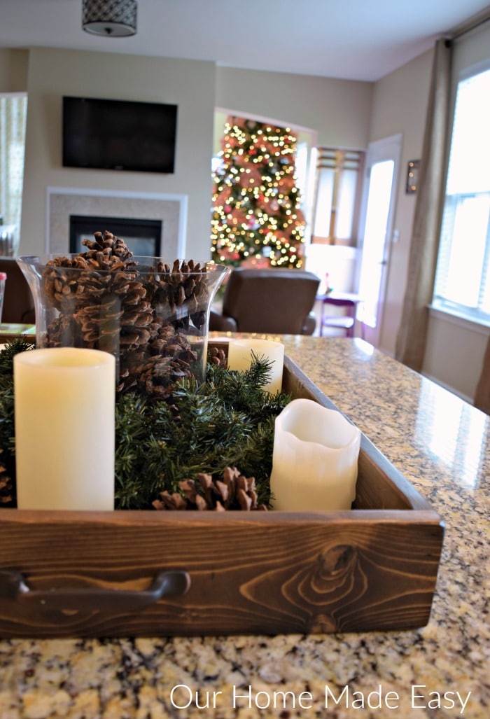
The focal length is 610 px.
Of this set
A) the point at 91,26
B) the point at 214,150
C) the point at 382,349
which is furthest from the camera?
the point at 214,150

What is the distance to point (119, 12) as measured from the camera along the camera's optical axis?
4211 mm

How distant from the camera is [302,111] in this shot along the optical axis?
6438 millimetres

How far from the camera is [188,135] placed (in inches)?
246

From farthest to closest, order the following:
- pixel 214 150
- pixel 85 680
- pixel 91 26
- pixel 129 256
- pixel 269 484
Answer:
pixel 214 150 > pixel 91 26 > pixel 129 256 > pixel 269 484 > pixel 85 680

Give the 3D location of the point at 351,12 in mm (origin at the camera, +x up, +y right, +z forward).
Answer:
(2486, 764, 4383)

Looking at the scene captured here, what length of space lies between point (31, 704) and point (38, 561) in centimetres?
9

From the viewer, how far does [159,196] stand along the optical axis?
6.28 meters

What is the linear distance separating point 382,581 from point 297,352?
1.19 m

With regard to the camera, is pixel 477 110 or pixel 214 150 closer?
pixel 477 110

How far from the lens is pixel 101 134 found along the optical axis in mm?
6078

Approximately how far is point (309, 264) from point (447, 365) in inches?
101

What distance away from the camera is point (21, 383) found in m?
0.47

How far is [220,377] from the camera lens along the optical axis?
83 centimetres

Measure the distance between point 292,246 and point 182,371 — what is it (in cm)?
731

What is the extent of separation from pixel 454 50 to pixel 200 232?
288 centimetres

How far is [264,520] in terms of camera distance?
1.52 feet

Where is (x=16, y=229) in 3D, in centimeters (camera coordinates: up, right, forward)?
(163, -286, 766)

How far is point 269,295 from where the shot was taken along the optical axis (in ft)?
12.0

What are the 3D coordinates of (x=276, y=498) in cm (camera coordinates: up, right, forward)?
(-13, 3, 60)

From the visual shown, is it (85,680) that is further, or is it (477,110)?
(477,110)

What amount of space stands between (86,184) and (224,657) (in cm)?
633

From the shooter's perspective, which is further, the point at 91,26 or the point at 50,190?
the point at 50,190
